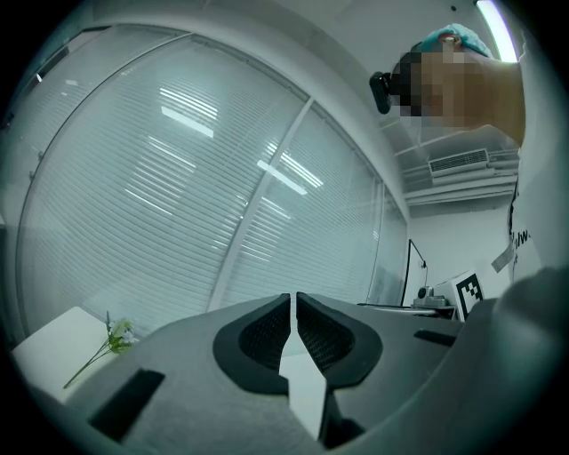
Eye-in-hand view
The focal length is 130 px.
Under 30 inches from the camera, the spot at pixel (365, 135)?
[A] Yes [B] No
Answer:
B
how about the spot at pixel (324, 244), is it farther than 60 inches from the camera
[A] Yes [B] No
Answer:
B
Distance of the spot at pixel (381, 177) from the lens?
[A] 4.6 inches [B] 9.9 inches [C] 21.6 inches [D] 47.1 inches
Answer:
D
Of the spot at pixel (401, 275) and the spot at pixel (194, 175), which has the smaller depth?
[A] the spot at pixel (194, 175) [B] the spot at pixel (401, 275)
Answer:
A
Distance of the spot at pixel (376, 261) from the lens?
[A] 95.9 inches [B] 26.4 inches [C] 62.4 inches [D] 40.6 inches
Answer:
D
